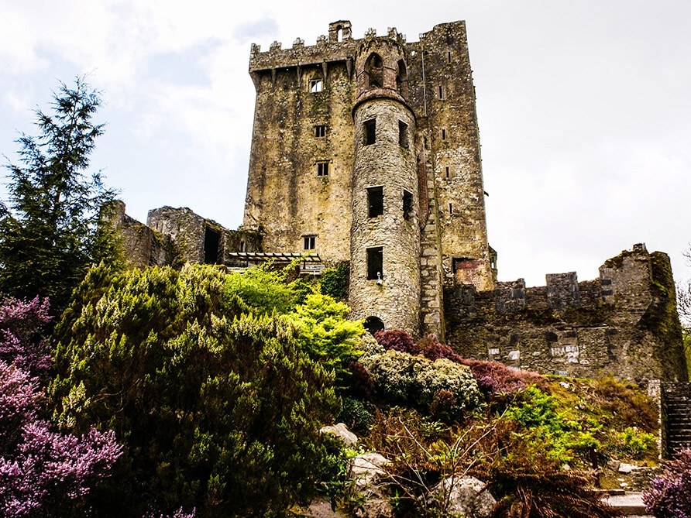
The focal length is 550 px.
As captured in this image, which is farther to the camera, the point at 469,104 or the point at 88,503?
the point at 469,104

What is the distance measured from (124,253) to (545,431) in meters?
12.5

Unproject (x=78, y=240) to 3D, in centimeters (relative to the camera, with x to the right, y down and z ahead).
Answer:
(-627, -44, 1290)

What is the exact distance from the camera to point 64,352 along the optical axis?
334 inches

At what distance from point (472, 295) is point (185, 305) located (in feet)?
54.4

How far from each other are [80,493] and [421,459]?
5.38 meters

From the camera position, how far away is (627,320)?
21.4 metres

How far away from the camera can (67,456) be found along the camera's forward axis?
664 centimetres

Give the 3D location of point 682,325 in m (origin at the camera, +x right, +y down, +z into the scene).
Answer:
(13.34, 2.63, 22.08)

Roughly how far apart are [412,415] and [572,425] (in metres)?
4.15

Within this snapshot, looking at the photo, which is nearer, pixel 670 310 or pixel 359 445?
pixel 359 445

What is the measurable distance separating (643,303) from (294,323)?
53.9ft

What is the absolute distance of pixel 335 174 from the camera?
3346 cm

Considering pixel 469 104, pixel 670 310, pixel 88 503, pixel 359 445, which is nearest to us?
pixel 88 503

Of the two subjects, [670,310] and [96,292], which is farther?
[670,310]

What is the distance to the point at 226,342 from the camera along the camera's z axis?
8597mm

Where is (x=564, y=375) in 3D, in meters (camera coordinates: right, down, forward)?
(8.04, 4.30, 20.46)

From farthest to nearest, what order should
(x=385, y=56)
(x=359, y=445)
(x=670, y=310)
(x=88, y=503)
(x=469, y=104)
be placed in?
(x=469, y=104) → (x=385, y=56) → (x=670, y=310) → (x=359, y=445) → (x=88, y=503)

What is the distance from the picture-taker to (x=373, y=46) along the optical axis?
28.1 m

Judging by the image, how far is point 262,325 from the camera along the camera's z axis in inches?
364

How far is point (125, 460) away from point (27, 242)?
24.1 feet

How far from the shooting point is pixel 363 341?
1600cm

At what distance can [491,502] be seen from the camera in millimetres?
8795
